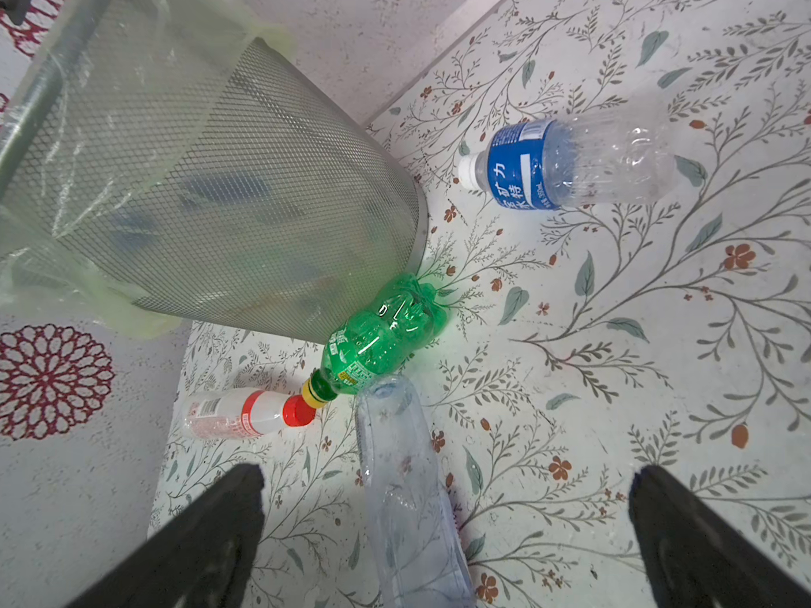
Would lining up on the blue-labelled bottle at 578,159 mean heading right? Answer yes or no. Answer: Yes
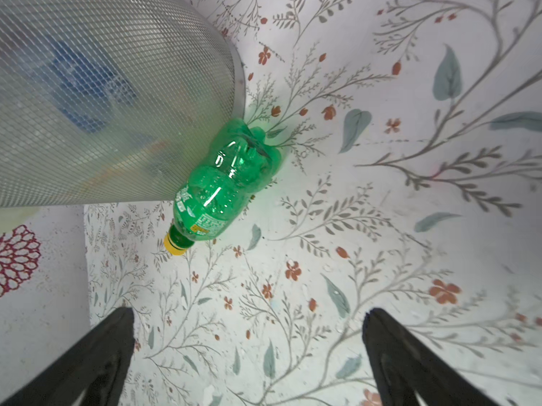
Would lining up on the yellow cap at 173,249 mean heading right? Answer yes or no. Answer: No
